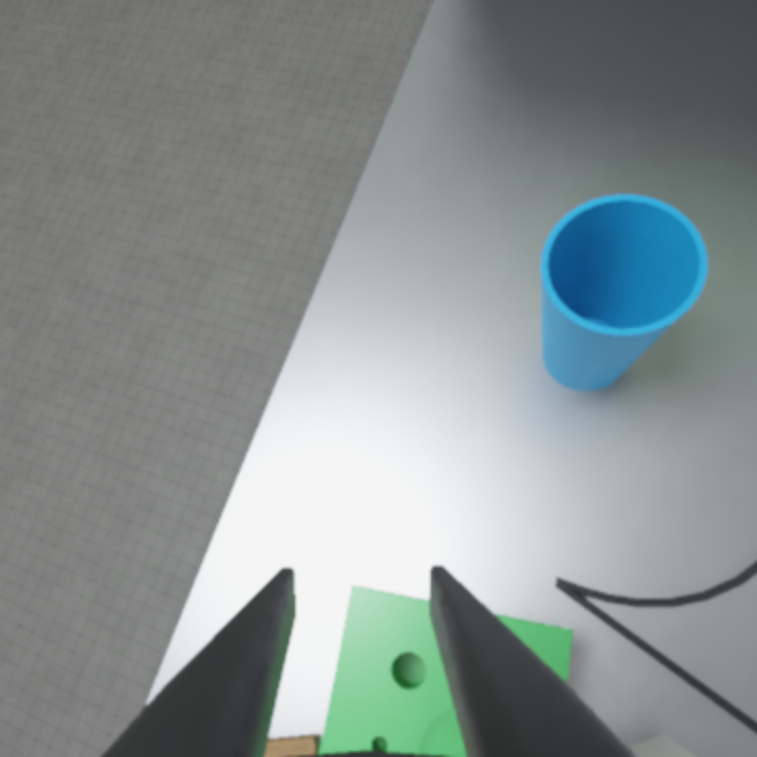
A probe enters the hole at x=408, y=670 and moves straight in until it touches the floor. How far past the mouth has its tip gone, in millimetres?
30 millimetres
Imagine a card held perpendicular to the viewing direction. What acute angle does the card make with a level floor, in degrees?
22 degrees
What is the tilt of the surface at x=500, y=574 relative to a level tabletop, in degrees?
0 degrees
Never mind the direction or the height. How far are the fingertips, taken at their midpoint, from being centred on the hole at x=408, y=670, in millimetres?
37 millimetres
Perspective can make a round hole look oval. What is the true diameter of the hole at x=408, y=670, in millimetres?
18 millimetres
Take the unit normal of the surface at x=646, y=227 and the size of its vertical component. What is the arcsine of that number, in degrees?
6 degrees
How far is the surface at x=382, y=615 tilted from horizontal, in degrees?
0 degrees
